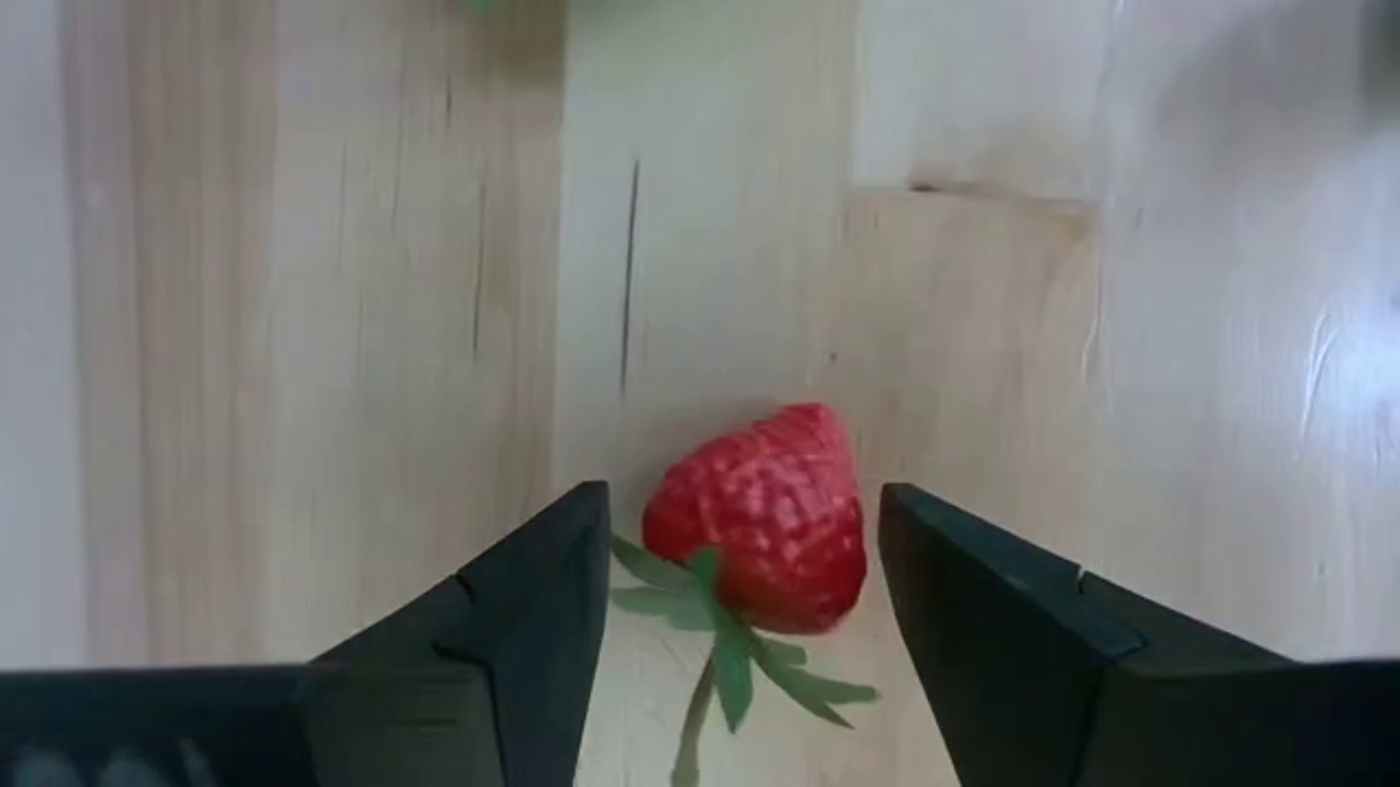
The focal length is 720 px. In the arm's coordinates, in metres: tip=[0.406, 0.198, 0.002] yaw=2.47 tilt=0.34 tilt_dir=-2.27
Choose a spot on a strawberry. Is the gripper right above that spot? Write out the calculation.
Strawberry: pixel (762, 519)
Where the gripper would land: (766, 515)
Error right in the picture ~ -0.001 m
Error up in the picture ~ 0.002 m
Picture right, in the arm's axes = (cos(yaw), sin(yaw)) = (cos(2.47), sin(2.47)) = (-0.783, 0.622)
Picture up, in the arm's axes = (-sin(yaw), cos(yaw)) = (-0.622, -0.783)
Move = error right * picture right + error up * picture up = -0.001 * (-0.783, 0.622) + 0.002 * (-0.622, -0.783) = (0.000, -0.002) m
Target = tip + move = (0.406, 0.198) + (0.000, -0.002) = (0.406, 0.196) m
Length of the move = sqrt(0.000**2 + (-0.002)**2) = 0.002 m
Lined up (within 0.02 m)? 0.002 < 0.02, so yes
